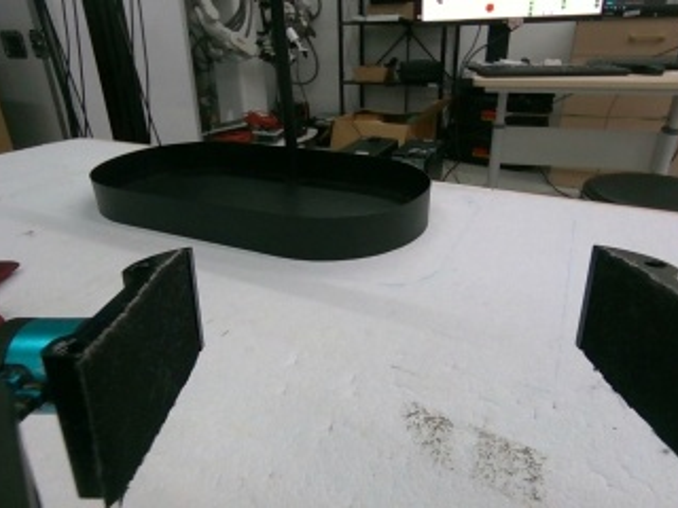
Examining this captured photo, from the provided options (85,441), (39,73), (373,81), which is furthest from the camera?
(373,81)

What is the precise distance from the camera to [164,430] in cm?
17.2

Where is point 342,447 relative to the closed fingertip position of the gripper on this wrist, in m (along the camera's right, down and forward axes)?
(-0.008, 0.062, 0.051)

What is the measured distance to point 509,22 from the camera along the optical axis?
1.578 m

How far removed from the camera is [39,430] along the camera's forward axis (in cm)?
17.3

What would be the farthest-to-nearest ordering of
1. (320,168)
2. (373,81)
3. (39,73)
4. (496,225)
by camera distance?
(373,81) → (39,73) → (320,168) → (496,225)

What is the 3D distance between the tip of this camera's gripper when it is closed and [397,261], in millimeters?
182

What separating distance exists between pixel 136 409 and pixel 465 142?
2.972m

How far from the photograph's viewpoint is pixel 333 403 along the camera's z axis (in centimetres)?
18.2

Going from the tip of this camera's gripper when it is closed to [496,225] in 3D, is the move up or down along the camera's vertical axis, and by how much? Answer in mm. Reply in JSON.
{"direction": "up", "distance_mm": 28}

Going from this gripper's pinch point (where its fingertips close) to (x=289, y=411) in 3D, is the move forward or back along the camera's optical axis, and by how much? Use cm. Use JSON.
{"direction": "forward", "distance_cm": 6.7}

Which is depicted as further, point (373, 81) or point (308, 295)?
point (373, 81)

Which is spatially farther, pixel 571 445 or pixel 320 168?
pixel 320 168

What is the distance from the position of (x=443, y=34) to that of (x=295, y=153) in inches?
107.31

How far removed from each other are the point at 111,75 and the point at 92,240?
47.31 inches

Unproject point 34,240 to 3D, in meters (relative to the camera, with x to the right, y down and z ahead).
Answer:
(-0.223, -0.010, 0.336)

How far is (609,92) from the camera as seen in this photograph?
1.276 metres

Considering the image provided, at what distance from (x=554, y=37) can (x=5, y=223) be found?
9.290ft

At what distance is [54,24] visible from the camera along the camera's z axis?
1294 millimetres

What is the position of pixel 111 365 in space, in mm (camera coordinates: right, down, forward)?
(-33, 16, 67)

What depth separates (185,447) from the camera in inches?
6.46

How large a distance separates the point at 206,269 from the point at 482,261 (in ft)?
0.566

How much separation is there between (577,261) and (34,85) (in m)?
2.340

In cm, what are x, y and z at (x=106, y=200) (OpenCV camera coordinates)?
(-18.0, -4.2, 35.6)

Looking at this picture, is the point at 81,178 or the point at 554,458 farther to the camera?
the point at 81,178

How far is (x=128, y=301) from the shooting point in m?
0.074

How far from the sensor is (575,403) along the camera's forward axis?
0.179m
